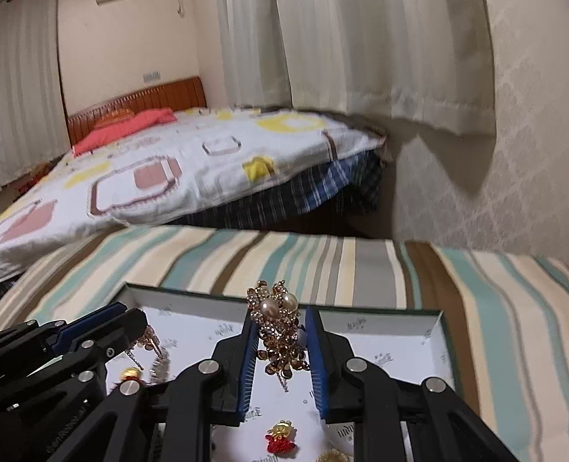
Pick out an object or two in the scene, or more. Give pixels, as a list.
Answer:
- pearl brooch (278, 314)

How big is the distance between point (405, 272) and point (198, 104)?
265.6 cm

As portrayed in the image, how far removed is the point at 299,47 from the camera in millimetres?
892

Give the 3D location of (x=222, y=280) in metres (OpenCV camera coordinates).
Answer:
(-0.071, 0.056, 0.294)

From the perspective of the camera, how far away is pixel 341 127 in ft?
2.744

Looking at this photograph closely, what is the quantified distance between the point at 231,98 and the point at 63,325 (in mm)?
1673

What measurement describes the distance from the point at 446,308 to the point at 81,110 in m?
2.866

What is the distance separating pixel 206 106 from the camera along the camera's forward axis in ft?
7.833

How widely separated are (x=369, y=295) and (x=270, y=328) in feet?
0.547

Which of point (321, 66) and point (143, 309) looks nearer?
point (143, 309)

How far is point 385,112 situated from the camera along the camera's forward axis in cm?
72.4

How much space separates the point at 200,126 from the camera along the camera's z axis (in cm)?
114.6

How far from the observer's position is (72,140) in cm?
175.7

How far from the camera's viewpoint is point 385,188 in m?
0.926

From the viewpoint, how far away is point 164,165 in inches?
26.27

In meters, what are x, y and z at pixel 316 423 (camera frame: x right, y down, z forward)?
(0.025, 0.141, 0.154)

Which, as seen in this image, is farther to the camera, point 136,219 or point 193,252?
point 136,219

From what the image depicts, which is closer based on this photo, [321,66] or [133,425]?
[133,425]
